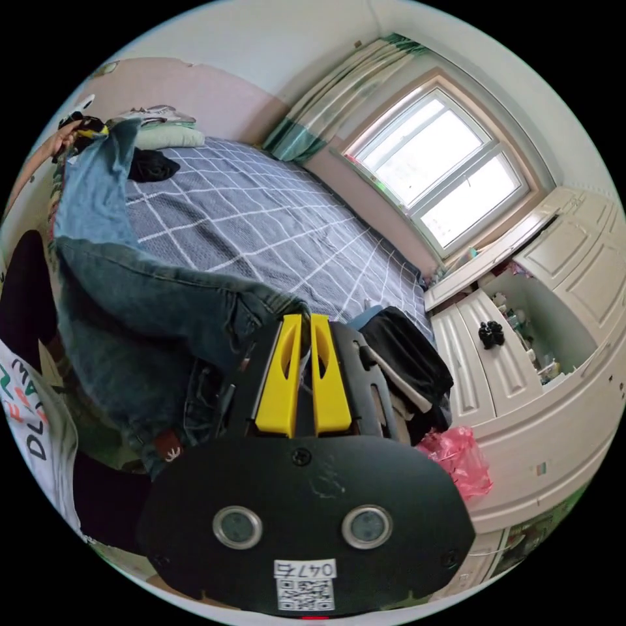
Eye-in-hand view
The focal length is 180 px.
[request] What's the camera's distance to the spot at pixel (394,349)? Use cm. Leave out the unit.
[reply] 37.6
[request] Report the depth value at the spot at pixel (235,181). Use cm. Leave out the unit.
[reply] 72.5
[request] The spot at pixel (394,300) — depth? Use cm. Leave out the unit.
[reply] 115.6
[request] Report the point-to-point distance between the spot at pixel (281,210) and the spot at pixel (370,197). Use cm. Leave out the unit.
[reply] 120.2
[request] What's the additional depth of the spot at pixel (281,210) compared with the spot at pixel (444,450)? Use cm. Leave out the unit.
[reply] 38.7
